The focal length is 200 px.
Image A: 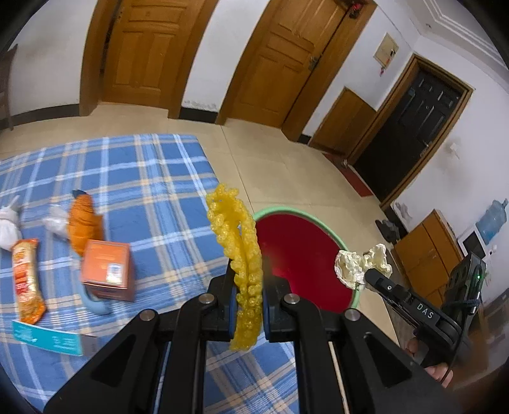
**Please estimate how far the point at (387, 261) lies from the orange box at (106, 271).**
They're about 1.814 metres apart.

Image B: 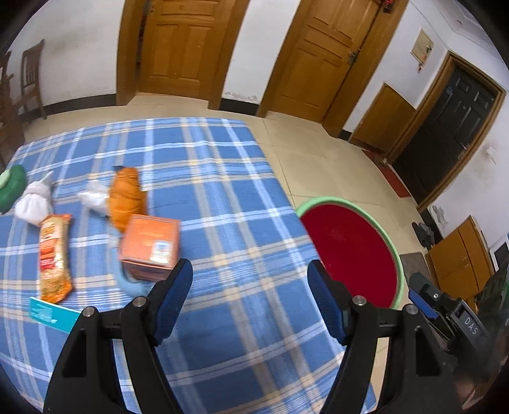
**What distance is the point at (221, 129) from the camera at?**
The depth is 0.351 metres.

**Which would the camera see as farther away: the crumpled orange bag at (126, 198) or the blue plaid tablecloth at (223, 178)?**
Probably the blue plaid tablecloth.

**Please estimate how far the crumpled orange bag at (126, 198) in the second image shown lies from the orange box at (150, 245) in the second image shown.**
It's about 0.051 metres.

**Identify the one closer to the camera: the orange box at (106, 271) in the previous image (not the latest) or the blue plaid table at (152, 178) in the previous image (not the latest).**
I'd say the orange box.

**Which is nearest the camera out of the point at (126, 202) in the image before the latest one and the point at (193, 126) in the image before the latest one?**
The point at (126, 202) in the image before the latest one.

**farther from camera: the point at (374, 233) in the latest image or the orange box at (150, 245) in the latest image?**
That's the point at (374, 233) in the latest image.

